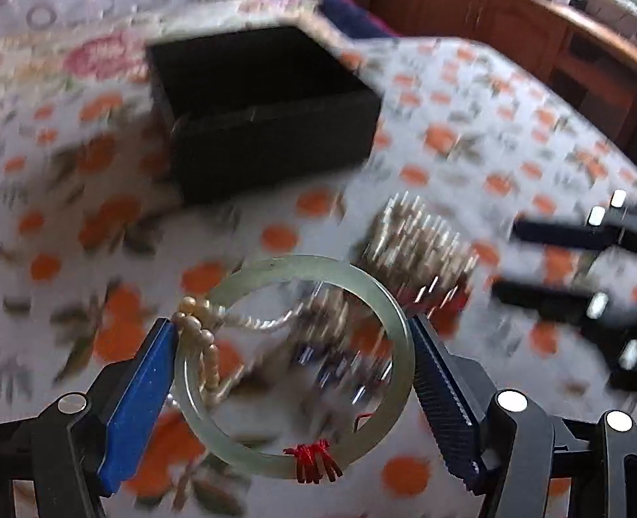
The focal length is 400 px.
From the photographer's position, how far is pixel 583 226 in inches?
6.81

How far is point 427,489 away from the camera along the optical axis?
0.486 feet

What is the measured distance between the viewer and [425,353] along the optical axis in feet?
0.33

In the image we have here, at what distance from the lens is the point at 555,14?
38.70 inches

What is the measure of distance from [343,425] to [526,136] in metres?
0.30

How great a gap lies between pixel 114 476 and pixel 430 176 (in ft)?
0.85

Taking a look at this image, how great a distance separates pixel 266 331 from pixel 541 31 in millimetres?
1437

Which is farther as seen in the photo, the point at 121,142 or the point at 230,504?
the point at 121,142

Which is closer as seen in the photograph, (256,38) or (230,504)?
(230,504)

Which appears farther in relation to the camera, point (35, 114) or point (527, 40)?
point (527, 40)

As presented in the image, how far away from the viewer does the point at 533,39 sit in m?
1.10

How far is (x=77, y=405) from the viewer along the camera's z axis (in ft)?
0.23

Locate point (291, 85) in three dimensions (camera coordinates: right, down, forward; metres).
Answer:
(-0.021, -0.143, 0.308)

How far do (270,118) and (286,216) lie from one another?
0.06 meters

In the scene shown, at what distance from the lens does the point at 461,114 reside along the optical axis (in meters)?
0.33

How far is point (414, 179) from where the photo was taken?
26.5 cm

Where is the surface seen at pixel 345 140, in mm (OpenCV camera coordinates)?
(17, -72, 238)
